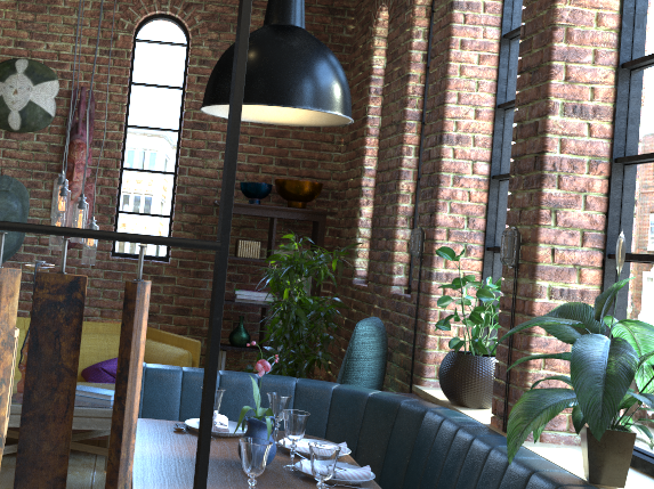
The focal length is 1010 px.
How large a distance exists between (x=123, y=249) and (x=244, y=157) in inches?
42.5

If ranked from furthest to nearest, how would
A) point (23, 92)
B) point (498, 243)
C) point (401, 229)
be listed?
point (23, 92)
point (401, 229)
point (498, 243)

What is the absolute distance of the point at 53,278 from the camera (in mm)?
1114

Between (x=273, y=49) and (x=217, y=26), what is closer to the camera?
(x=273, y=49)

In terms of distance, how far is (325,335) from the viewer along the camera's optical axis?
20.0 feet

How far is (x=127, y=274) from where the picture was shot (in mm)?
6954

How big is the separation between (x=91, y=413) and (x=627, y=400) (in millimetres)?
2886

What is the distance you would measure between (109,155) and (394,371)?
2701mm

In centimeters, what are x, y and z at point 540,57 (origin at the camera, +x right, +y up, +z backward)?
(78, 69, -384)

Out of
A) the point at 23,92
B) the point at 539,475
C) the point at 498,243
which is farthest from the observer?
the point at 23,92

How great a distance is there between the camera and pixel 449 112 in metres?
4.95

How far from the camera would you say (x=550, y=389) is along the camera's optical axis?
3.13 m

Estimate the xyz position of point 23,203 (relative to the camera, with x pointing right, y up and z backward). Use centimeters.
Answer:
(-208, 27, -673)

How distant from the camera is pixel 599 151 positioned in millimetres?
3795

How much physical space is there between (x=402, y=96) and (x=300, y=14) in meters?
2.38

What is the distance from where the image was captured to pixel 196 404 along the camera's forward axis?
449cm

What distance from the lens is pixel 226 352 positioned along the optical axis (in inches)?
279

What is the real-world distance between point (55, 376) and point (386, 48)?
225 inches

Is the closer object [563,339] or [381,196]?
[563,339]

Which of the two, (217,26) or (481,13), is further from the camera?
(217,26)

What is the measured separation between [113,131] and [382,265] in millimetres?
2292

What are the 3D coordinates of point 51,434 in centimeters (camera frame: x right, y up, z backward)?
(-31, -22, -112)

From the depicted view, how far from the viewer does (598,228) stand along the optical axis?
3.80 m
